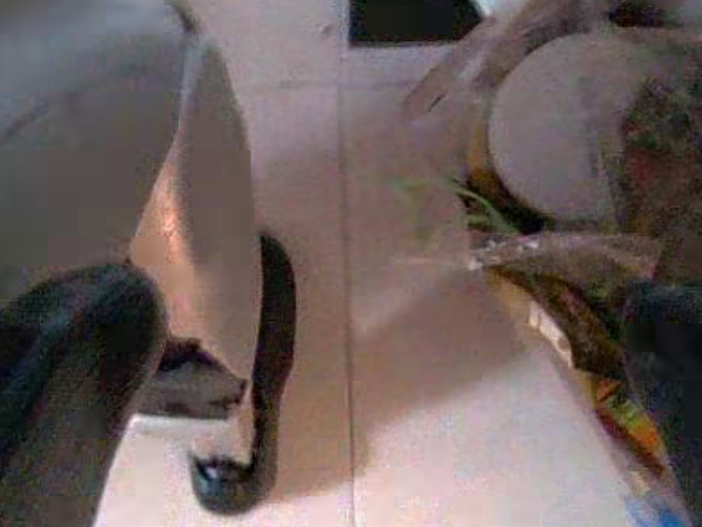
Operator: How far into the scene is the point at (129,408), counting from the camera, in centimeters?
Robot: It's roughly 9.4 cm from the lens.
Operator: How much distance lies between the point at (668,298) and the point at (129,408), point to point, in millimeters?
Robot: approx 71 mm
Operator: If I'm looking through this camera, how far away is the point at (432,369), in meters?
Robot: The depth is 0.559 m.
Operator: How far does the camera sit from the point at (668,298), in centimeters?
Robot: Its depth is about 9.5 cm.
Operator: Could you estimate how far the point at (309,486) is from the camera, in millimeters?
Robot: 561 mm, roughly.
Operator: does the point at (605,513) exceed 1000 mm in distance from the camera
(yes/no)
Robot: no
